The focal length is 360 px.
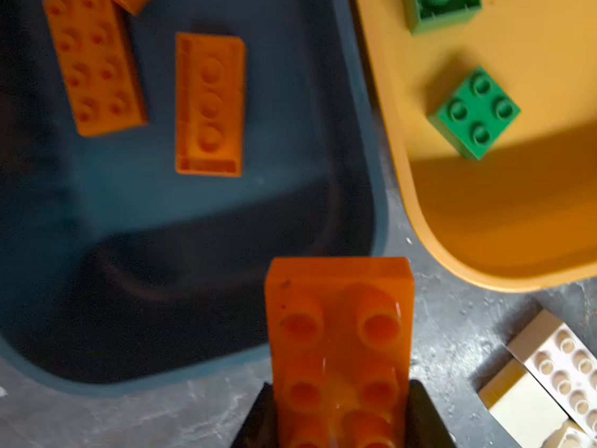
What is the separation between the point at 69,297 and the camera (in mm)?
186

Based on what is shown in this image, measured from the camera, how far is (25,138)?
18.5cm

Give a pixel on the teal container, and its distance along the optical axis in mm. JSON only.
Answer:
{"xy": [165, 236], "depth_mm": 209}

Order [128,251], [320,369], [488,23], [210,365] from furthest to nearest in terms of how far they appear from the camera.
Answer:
1. [128,251]
2. [488,23]
3. [210,365]
4. [320,369]

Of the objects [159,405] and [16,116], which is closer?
[16,116]

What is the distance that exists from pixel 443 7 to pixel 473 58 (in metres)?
0.03

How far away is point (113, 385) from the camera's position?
0.15 meters

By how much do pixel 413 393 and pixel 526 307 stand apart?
163 mm

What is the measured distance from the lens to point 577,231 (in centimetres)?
16.0

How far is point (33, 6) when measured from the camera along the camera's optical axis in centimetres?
19.1

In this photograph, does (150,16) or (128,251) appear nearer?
(150,16)

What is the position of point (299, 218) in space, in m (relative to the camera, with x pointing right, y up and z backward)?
(0.002, 0.003, -0.202)

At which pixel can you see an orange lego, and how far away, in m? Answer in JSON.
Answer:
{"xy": [338, 325], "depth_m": 0.077}

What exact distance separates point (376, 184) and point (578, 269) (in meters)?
0.09

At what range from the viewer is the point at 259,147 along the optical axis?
0.20m

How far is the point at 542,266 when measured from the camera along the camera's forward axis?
14.2cm

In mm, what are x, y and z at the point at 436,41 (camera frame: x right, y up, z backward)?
(75, 93, -181)

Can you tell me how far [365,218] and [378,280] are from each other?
0.08 meters

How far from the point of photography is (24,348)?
0.16m
